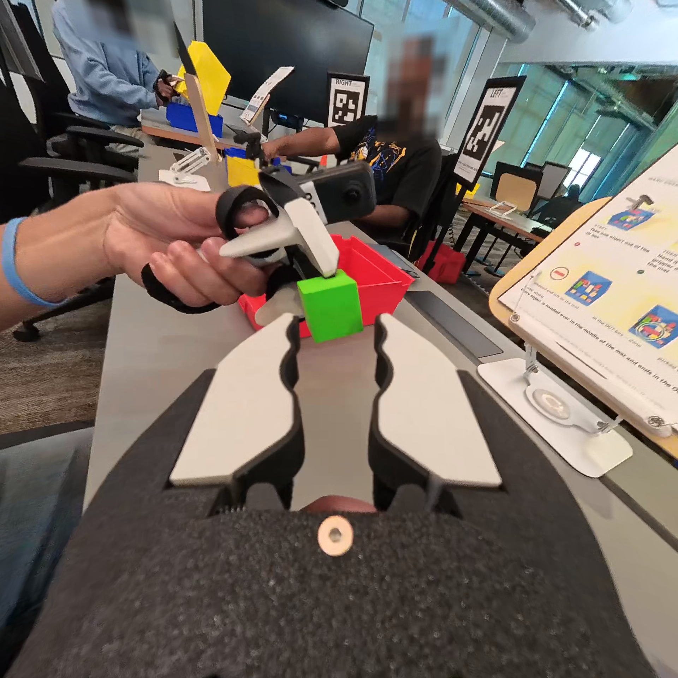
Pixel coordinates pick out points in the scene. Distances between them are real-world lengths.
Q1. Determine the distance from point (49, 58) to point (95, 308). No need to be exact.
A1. Roughly 1.5 m

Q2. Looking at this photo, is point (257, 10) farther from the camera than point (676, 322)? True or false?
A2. True

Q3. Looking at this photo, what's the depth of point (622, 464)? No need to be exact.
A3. Roughly 0.4 m

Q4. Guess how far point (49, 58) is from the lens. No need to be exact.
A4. Roughly 1.6 m

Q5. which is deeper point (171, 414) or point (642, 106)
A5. Point (642, 106)

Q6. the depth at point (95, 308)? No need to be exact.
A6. Roughly 1.4 m

